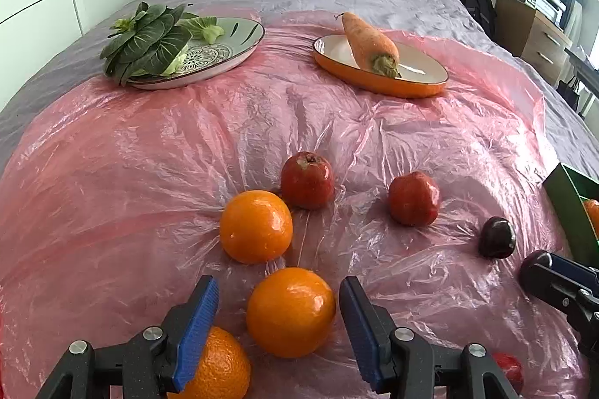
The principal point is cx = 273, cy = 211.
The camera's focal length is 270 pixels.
[request] Taking the camera as the origin, where is the carrot? Express it as x, y, z in centimetres along x right, y down, z forward.
[reply] (10.1, -16.4, 22.2)
